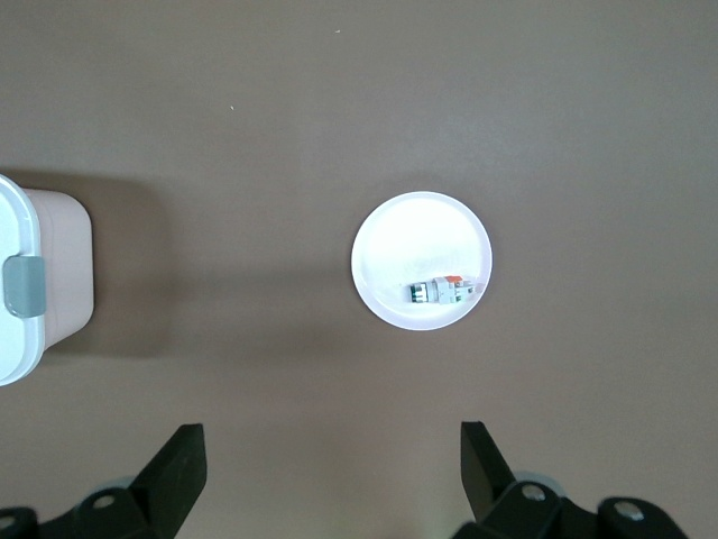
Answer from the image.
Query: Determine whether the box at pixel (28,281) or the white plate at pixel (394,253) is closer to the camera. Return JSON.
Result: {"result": "box"}
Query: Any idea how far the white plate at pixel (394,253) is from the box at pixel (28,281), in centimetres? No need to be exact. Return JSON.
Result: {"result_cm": 42}
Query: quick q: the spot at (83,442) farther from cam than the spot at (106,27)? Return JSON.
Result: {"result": true}
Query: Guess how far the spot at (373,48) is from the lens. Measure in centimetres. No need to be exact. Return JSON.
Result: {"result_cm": 55}
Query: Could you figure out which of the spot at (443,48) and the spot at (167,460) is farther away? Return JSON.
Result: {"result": "spot at (443,48)"}
